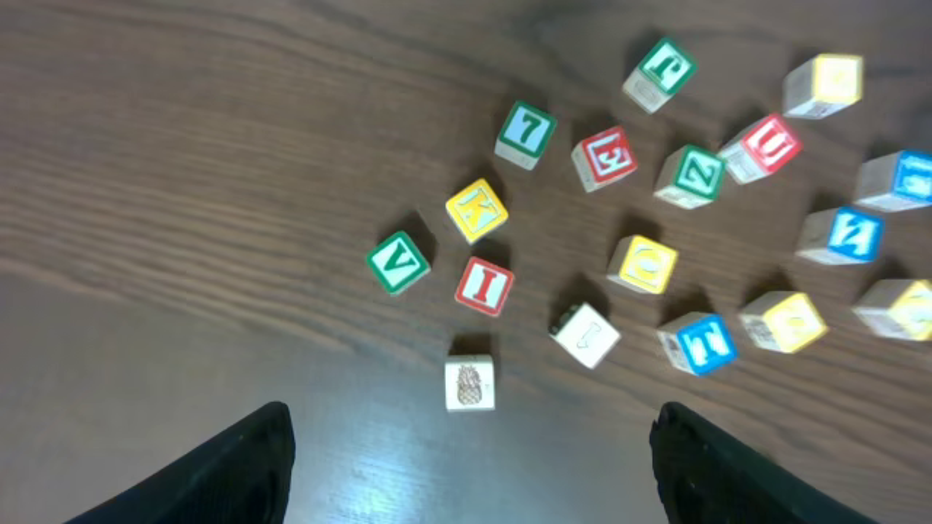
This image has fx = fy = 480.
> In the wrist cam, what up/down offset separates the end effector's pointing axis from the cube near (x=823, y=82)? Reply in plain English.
The vertical component of the cube near (x=823, y=82)'s offset from the gripper axis, in the wrist image, is 4.3 cm up.
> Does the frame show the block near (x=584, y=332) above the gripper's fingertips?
Yes.
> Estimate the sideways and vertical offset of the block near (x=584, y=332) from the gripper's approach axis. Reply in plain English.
The sideways and vertical offset from the gripper's axis to the block near (x=584, y=332) is 7.3 cm right and 9.9 cm down.
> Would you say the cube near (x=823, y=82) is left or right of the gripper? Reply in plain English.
From the hand's current position, the cube near (x=823, y=82) is to the right.
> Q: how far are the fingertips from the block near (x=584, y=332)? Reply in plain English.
Right now, the block near (x=584, y=332) is 21.6 cm from the gripper tips.
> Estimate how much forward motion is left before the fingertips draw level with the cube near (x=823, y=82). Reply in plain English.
The remaining forward travel before the fingers are even with the cube near (x=823, y=82) is 26.0 cm.
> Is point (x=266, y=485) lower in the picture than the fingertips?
Yes.
